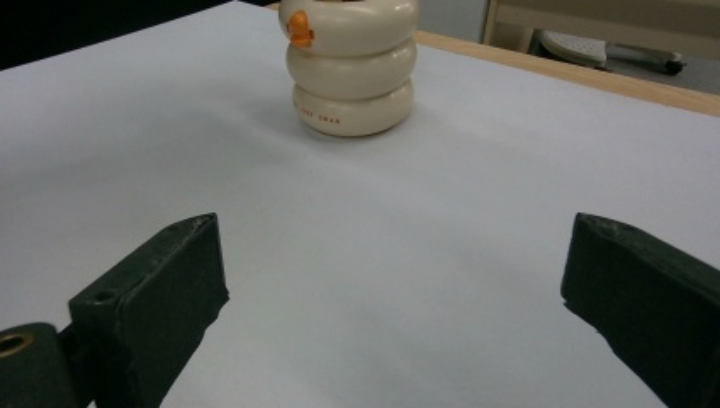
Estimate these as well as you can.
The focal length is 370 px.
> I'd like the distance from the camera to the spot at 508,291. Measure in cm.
Close to 19.3 cm.
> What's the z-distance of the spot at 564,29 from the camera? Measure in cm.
Somewhere near 123.5 cm.
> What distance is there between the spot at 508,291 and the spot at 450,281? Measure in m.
Looks like 0.030 m.
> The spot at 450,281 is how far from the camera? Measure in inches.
Estimated at 7.8 in.
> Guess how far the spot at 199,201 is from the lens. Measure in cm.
It's roughly 25.3 cm from the lens.
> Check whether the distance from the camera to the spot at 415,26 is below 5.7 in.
No
